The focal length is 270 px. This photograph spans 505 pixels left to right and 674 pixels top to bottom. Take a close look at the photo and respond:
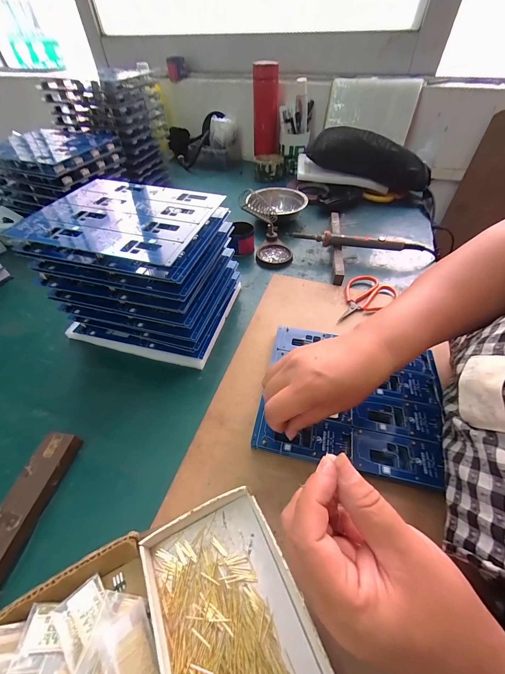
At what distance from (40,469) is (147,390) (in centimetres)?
11.8

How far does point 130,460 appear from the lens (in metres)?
0.273

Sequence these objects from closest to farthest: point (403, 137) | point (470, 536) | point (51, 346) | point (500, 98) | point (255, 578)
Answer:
point (470, 536)
point (255, 578)
point (51, 346)
point (500, 98)
point (403, 137)

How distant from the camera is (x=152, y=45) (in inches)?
27.67

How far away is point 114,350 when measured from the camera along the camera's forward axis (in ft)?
1.188

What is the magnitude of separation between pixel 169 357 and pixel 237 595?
242mm

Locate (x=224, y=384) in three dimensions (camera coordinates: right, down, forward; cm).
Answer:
(-3.5, 5.8, 32.6)

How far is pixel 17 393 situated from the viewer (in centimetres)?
32.3

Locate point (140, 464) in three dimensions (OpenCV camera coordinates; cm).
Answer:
(-11.2, 12.8, 26.9)

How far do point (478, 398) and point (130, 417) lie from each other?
1.054ft

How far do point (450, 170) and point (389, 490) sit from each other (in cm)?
79.3

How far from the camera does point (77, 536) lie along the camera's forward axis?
0.752 ft

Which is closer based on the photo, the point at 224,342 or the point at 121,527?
the point at 121,527

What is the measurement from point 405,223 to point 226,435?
57.0 cm

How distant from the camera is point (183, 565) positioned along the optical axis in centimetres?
21.2

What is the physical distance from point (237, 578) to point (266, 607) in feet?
0.088

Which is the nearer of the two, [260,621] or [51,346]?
[260,621]

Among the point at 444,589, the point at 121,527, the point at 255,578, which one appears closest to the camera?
the point at 444,589

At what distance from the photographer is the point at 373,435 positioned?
0.267m

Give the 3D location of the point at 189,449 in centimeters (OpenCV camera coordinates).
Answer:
(-6.5, 11.6, 27.8)

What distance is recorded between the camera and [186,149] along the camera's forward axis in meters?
0.816

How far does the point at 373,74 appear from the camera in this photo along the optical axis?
0.596m
